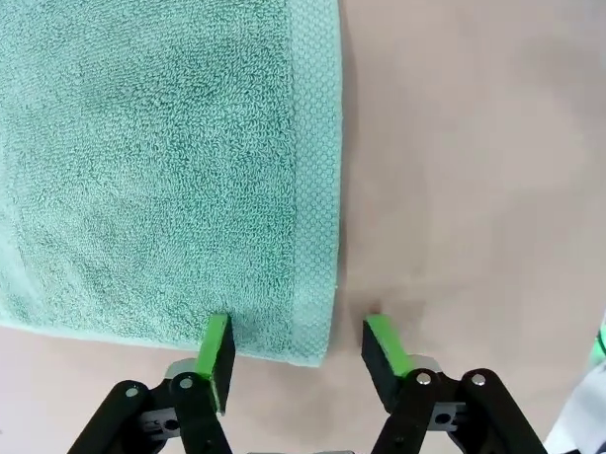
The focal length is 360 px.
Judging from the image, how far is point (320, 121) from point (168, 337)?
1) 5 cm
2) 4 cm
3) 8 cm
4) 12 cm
4
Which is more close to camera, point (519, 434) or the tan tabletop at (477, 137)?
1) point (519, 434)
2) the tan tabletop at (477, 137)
1
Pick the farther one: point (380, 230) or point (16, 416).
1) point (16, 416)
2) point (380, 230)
1
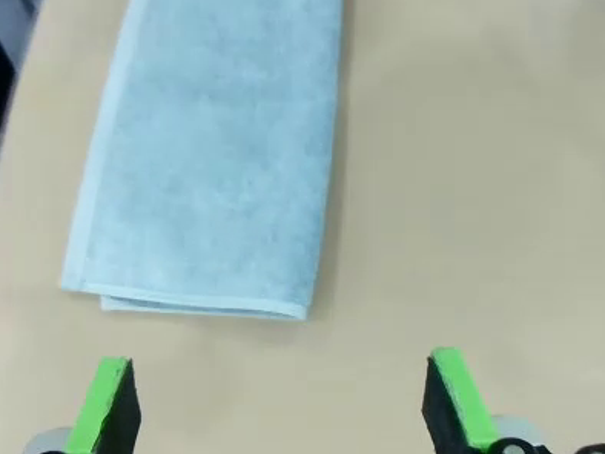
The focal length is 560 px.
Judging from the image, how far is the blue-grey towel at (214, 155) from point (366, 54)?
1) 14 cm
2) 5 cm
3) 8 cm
1
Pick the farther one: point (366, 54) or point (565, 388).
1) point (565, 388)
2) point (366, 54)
2
